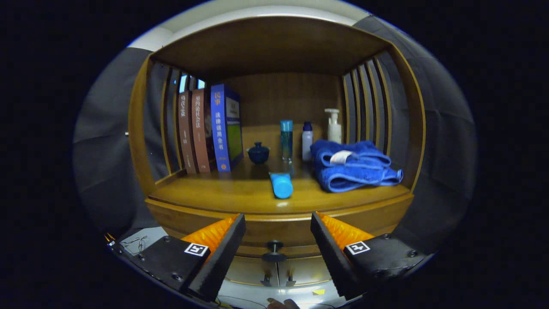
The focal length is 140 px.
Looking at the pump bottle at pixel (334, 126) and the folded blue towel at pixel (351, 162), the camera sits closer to the folded blue towel.
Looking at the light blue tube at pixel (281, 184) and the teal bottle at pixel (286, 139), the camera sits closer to the light blue tube.
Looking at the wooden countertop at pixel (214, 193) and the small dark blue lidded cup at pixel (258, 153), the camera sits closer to the wooden countertop.
